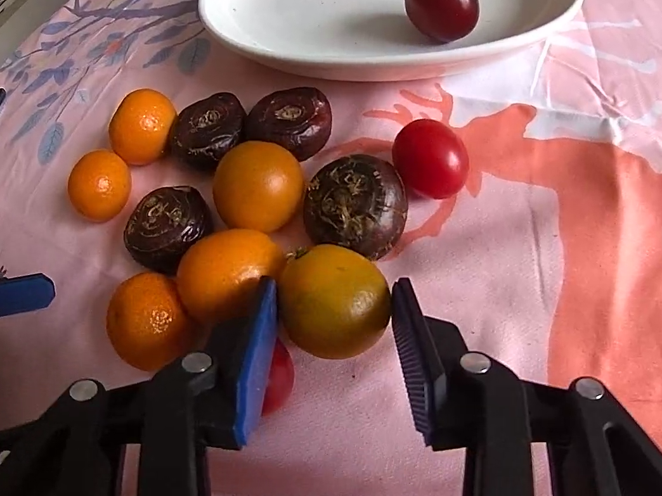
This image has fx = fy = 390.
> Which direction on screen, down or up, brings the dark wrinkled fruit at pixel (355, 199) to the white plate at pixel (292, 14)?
Up.
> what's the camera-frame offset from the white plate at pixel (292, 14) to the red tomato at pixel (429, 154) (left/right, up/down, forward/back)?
Right by 0.064 metres; down by 0.104 metres; back by 0.098 metres.
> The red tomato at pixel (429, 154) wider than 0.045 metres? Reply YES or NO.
NO.
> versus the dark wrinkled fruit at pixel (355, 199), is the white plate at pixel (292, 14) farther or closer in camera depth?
Farther.
